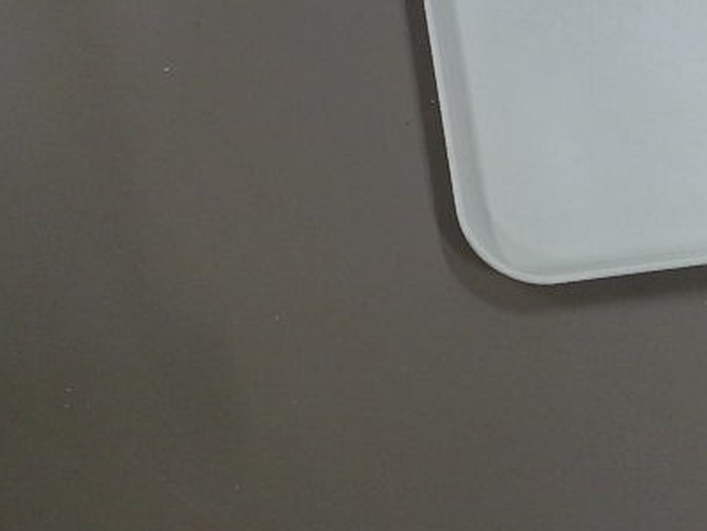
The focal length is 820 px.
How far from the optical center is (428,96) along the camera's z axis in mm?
339

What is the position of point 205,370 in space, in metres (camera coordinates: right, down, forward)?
(-0.055, 0.039, 0.313)

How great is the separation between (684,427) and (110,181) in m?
0.242

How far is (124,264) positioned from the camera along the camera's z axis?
1.054ft

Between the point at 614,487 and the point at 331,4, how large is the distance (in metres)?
0.226

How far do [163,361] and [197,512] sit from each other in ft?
0.183

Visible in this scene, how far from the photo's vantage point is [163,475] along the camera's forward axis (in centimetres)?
30.4

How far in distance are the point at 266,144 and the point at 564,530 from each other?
0.188m

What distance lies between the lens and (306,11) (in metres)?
0.347

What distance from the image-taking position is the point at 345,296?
32.0cm

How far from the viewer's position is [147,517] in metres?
0.301

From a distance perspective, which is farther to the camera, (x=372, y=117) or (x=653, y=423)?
(x=372, y=117)

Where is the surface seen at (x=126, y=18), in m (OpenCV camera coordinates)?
(-0.093, -0.101, 0.345)

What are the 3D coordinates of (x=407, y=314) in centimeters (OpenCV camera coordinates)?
(2.1, 1.9, 31.8)

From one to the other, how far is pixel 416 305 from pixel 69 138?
0.151m

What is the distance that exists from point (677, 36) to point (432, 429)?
200 millimetres

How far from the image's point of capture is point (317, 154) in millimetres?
332

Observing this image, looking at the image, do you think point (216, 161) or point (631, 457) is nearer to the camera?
point (631, 457)

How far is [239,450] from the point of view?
30.6 centimetres

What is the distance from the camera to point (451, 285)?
321 millimetres

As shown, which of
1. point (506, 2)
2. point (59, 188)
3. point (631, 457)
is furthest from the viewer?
point (506, 2)

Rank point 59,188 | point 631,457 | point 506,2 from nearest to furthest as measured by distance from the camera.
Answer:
point 631,457 → point 59,188 → point 506,2

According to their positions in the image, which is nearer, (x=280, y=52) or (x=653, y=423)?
(x=653, y=423)
